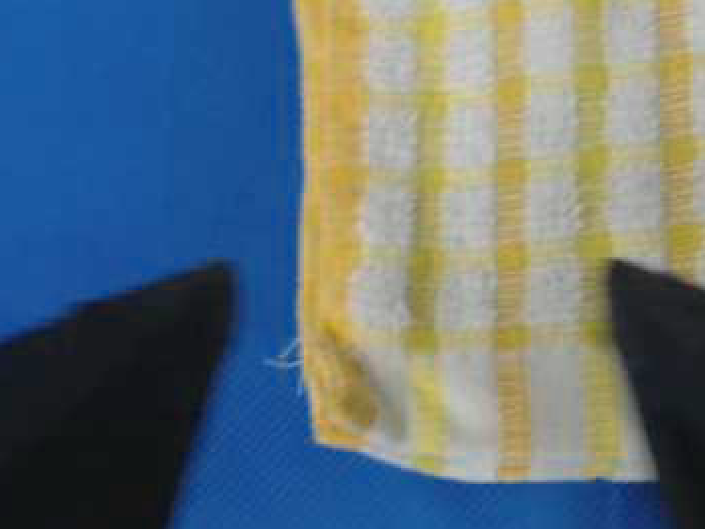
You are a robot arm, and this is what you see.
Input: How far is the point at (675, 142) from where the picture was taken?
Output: 20.1 centimetres
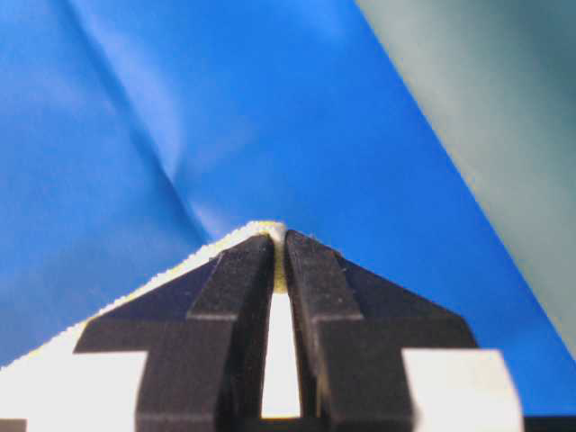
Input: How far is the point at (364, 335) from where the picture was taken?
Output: 8.2 centimetres
